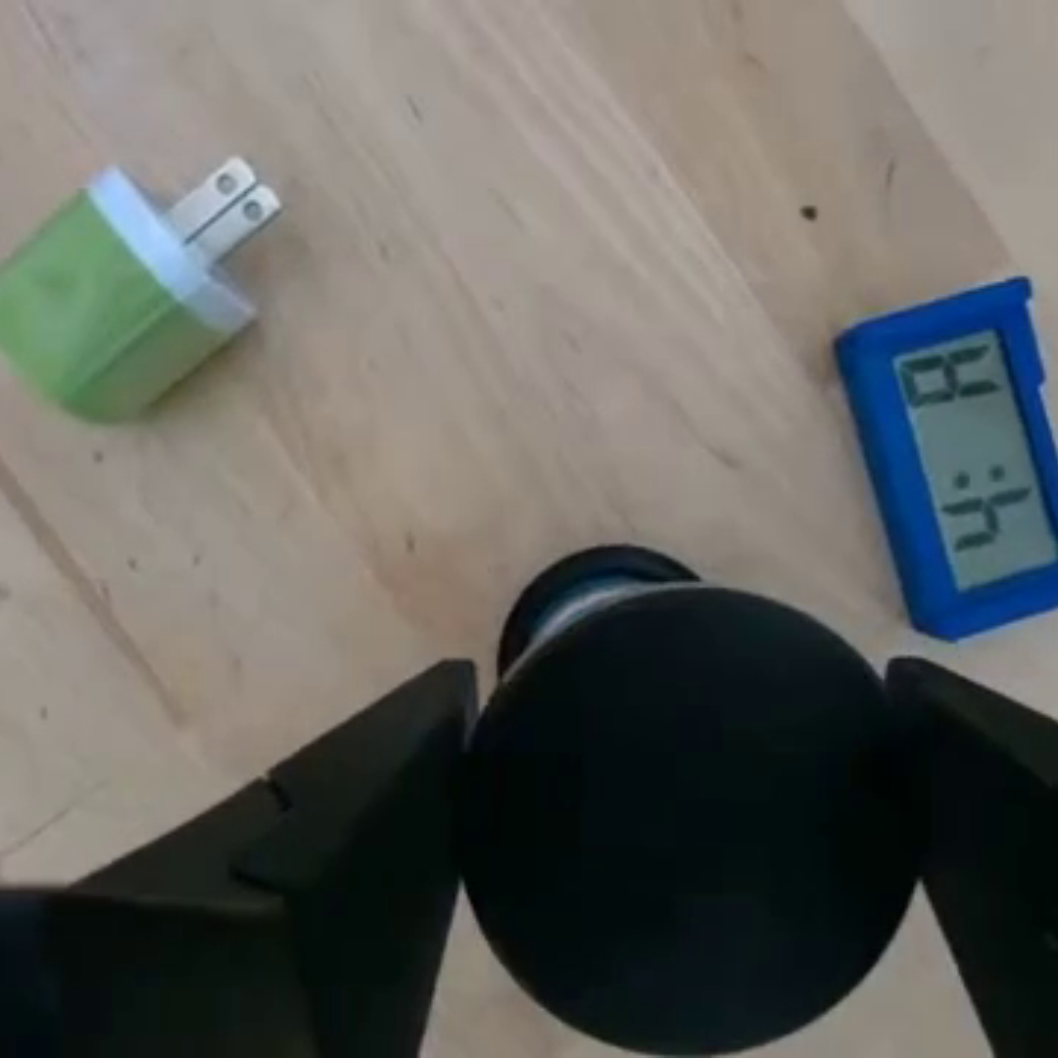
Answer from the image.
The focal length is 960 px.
- Versus the black top cap at 692,809, is the green plug closer or farther in camera depth?
= farther
- What horizontal direction, left or right, takes the black top cap at 692,809 to the blue clock in this picture?
= right
- Image question: is the blue clock up or down from the black top cap at 692,809?
= up
